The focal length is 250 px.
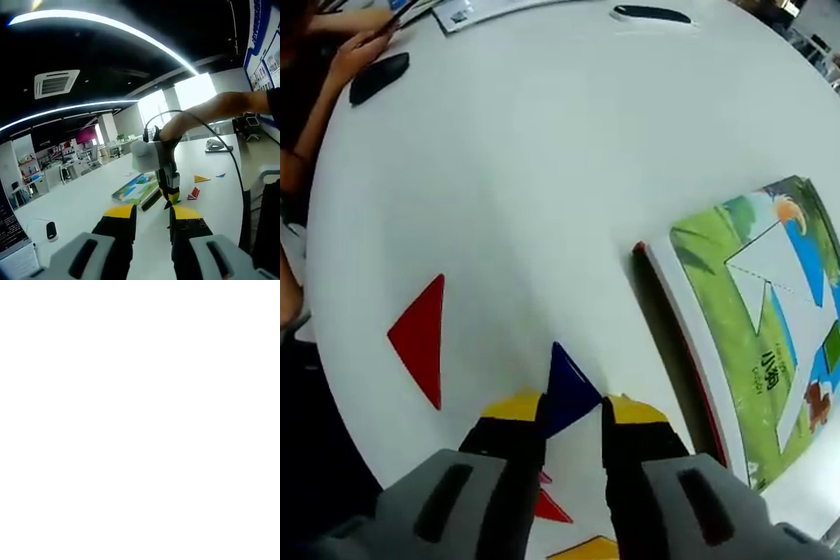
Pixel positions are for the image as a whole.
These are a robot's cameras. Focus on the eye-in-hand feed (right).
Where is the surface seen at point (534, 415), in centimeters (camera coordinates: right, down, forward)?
(-1.0, 5.1, 8.2)

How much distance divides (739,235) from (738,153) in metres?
0.09

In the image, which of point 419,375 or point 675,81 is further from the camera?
point 675,81

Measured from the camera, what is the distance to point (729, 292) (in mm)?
104

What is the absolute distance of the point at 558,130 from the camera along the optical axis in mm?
144

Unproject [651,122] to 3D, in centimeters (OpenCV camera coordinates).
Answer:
(6.4, -11.3, 14.2)

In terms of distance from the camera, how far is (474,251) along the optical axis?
13.6 cm

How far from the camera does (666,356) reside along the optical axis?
0.401ft

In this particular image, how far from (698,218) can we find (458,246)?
0.14m

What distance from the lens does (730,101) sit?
0.473 feet

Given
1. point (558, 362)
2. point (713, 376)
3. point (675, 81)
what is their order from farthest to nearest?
point (675, 81) → point (558, 362) → point (713, 376)

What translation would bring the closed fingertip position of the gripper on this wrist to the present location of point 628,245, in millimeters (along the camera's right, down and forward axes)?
(19, -75, 5)

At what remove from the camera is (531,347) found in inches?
5.02

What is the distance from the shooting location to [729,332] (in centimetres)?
10.0

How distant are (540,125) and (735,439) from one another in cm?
23.1

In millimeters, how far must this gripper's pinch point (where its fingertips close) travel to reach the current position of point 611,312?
40

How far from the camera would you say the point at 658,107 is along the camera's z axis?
14.4cm

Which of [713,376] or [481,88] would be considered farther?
[481,88]

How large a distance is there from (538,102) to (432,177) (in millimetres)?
94

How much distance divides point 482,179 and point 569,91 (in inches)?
3.92

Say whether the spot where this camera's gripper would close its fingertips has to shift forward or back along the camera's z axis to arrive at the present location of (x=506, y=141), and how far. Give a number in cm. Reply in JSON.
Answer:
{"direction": "forward", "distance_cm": 1.9}

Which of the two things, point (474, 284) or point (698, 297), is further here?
point (474, 284)

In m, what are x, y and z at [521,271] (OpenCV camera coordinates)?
(-0.021, -0.005, 0.133)

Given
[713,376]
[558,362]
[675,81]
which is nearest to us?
[713,376]

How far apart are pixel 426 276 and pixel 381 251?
48 millimetres

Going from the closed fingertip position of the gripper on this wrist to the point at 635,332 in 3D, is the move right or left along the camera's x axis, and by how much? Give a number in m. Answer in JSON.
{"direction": "right", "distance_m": 0.022}

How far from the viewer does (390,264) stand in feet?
0.46
